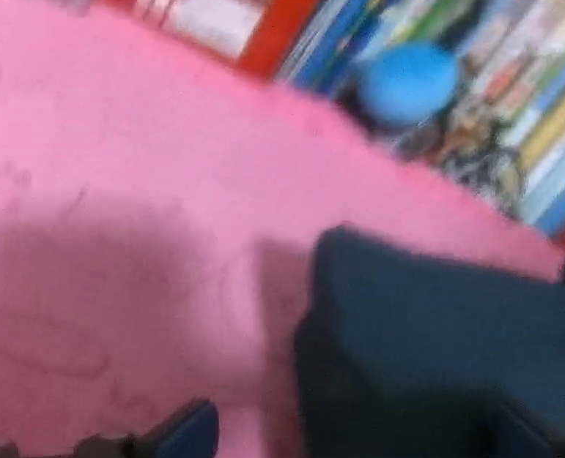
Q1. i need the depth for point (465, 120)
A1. 47.1 centimeters

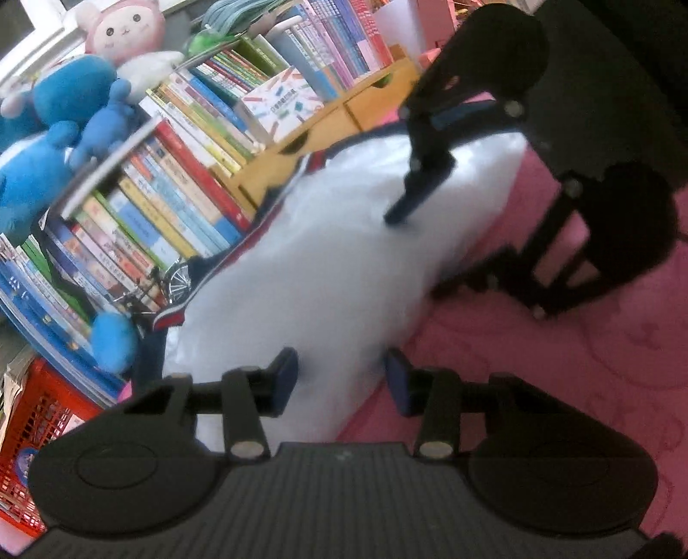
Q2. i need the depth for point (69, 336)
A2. 30.4 centimeters

